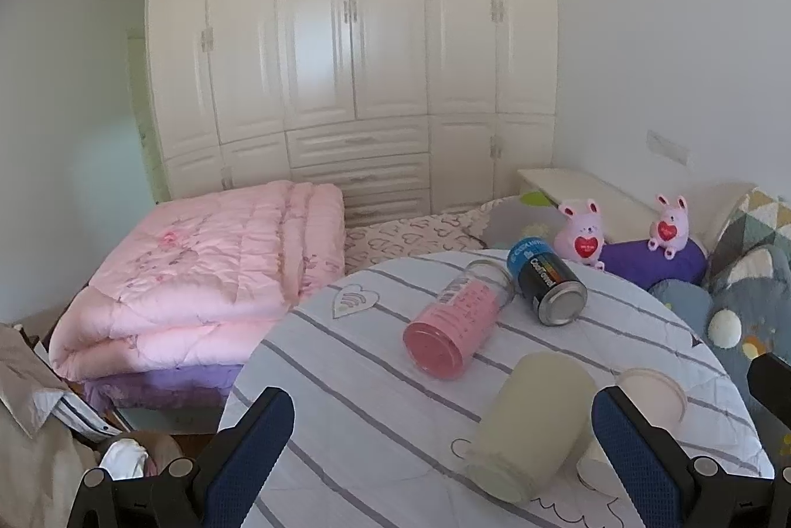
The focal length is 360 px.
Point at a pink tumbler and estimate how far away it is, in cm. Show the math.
Position in the image: (443, 340)
Edge pixels: (439, 294), (485, 340)
Apparent size = sqrt((485 - 439)**2 + (340 - 294)**2) = 65 px
True size ~ 6.4 cm
Depth = focal length * true size / apparent size = 360 * 6.4 / 65 = 35.4 cm
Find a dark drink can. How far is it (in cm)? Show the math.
Position in the image: (551, 287)
Edge pixels: (523, 296), (568, 266)
Apparent size = sqrt((568 - 523)**2 + (296 - 266)**2) = 54 px
True size ~ 6.4 cm
Depth = focal length * true size / apparent size = 360 * 6.4 / 54 = 42.7 cm
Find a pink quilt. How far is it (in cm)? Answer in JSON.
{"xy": [202, 279], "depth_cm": 79.9}
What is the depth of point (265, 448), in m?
0.08
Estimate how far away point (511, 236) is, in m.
1.34
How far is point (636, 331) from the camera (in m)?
0.40
